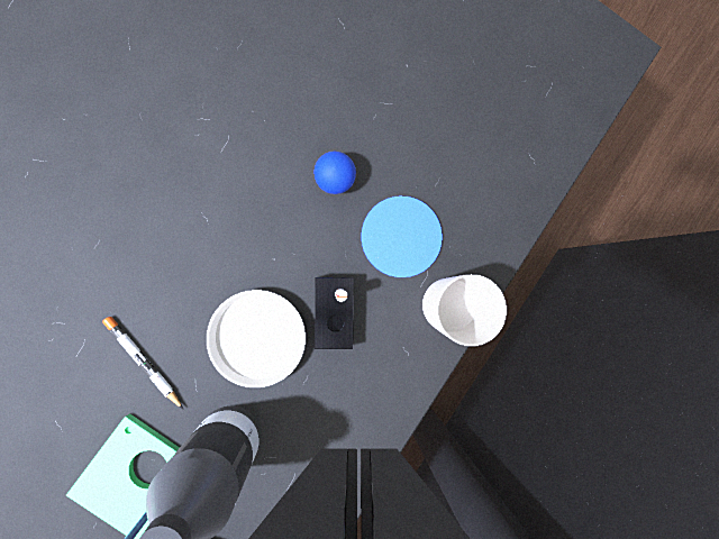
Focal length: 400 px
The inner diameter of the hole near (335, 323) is 0.018 metres.
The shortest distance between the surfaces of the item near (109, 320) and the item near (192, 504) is 0.024 metres.
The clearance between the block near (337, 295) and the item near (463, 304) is 0.078 metres.
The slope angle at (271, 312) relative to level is 0°.
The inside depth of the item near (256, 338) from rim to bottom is 0.015 metres.
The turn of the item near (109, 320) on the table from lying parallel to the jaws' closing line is 51°.
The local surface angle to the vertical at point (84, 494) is 90°.
